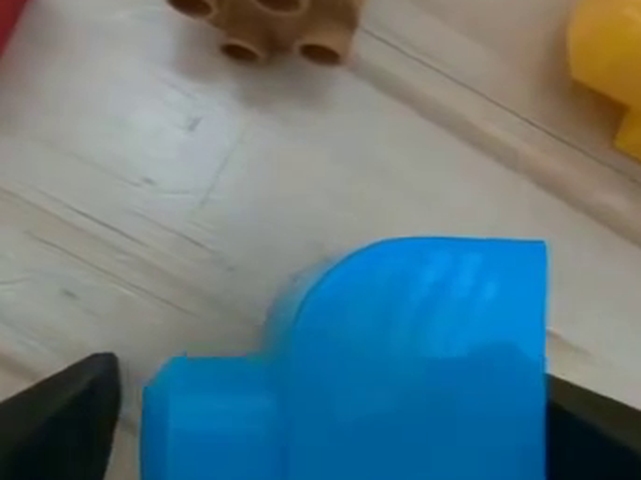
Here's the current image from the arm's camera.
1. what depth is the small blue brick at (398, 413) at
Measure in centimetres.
Around 8.4 centimetres.
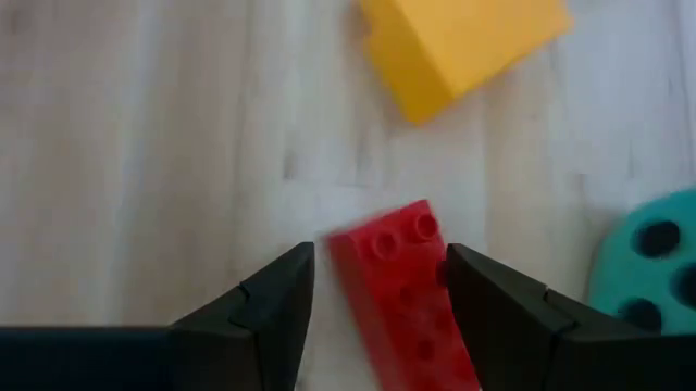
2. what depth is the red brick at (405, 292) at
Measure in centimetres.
Around 10.8 centimetres.
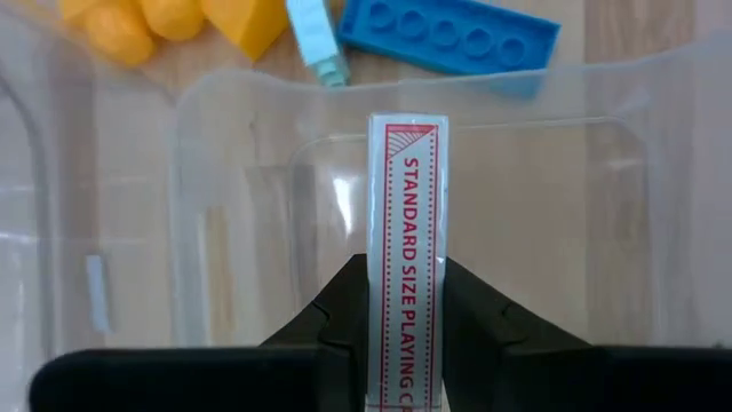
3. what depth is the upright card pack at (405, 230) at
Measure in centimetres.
Around 8.6 centimetres.
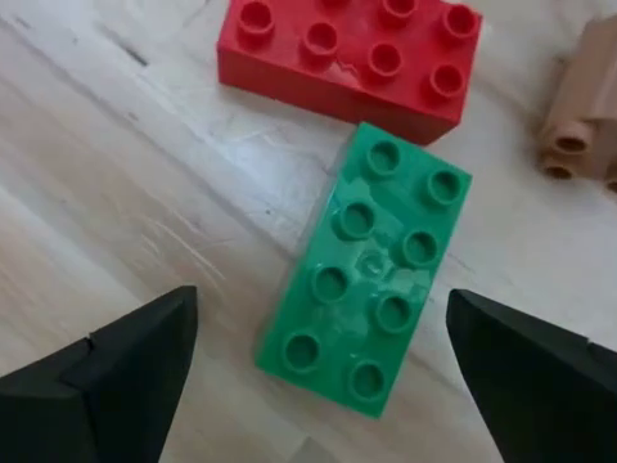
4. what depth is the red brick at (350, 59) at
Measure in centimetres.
Around 9.5 centimetres.
